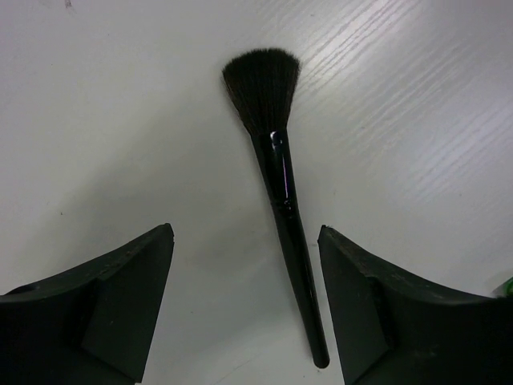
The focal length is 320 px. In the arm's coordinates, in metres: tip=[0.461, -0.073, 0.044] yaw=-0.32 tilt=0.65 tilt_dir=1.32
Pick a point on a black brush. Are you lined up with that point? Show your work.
Black brush: at (260, 78)
Spot straight below the gripper: (250, 213)
Error right in the image ≈ 0.007 m
Error up in the image ≈ 0.072 m
Image right, in the arm's axes = (cos(yaw), sin(yaw)) = (cos(-0.32), sin(-0.32)) = (0.949, -0.315)
Image up, in the arm's axes = (-sin(yaw), cos(yaw)) = (0.315, 0.949)
Move = error right · image right + error up · image up = 0.007 · (0.949, -0.315) + 0.072 · (0.315, 0.949) = (0.029, 0.066) m
Target = tip + move = (0.461, -0.073) + (0.029, 0.066) = (0.490, -0.007) m
Length of the move = √(0.029² + 0.066²) = 0.072 m
Lined up (within 0.02 m)? 0.072 ≥ 0.02, so no
